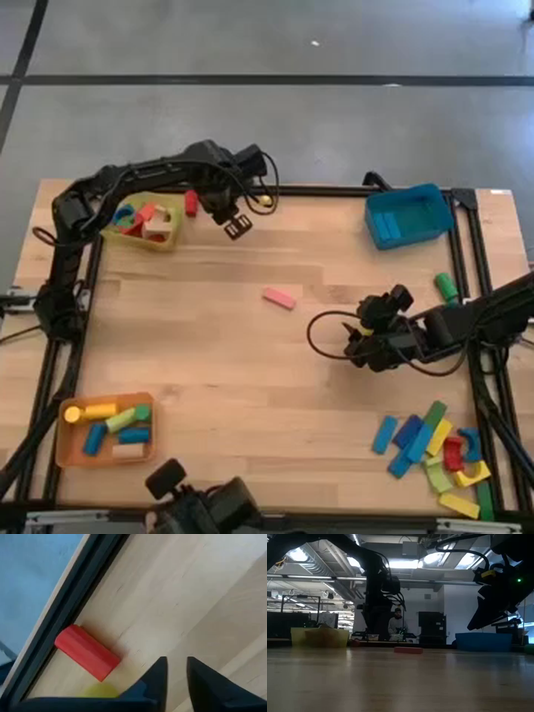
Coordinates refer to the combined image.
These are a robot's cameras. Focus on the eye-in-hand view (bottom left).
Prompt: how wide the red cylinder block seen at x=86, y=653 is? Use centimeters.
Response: Approximately 3.1 centimeters.

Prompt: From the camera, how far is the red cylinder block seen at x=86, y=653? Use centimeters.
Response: 17.5 centimeters, roughly.

